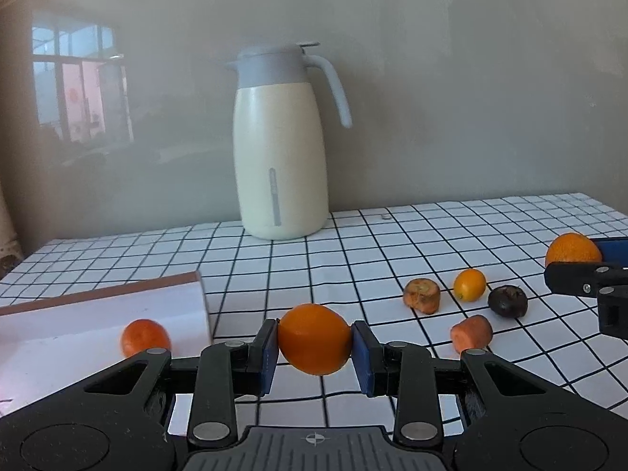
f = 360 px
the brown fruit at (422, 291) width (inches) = 1.4
